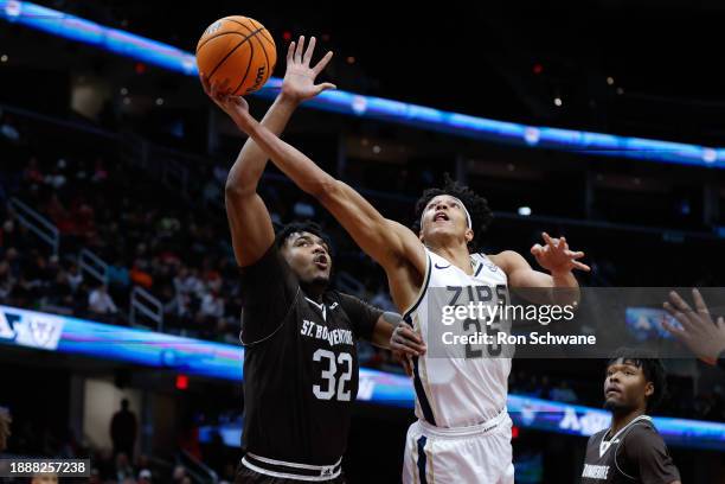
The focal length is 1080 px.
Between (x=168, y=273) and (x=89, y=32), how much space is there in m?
6.34

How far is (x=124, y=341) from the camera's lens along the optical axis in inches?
595

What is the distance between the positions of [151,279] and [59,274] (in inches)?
84.8

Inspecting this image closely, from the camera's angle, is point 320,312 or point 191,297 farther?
point 191,297

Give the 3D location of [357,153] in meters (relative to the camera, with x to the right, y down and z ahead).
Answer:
(-0.15, -2.45, 29.98)

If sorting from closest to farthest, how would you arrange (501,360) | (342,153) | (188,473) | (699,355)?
1. (699,355)
2. (501,360)
3. (188,473)
4. (342,153)

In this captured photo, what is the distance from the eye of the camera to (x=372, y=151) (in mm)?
30141

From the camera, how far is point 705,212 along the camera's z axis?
3053 cm

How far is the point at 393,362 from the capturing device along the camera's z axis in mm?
17609

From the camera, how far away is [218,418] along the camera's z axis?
63.4ft

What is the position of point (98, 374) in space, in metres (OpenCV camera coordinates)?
(-4.57, 2.29, 18.73)

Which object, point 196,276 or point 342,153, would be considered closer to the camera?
point 196,276

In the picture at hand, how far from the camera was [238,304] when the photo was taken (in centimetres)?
1791

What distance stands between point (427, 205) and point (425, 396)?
40.6 inches

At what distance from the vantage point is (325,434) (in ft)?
16.7

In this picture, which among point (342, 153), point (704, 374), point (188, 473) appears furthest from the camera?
point (342, 153)

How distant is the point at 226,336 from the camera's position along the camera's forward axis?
1619 cm

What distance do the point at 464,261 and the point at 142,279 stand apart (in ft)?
40.2

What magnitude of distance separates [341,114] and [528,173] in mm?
6410

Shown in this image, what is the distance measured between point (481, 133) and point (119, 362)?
540 inches

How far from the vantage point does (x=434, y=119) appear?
26.9 meters

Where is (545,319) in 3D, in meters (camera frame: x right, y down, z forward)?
(0.97, 0.41, 5.71)
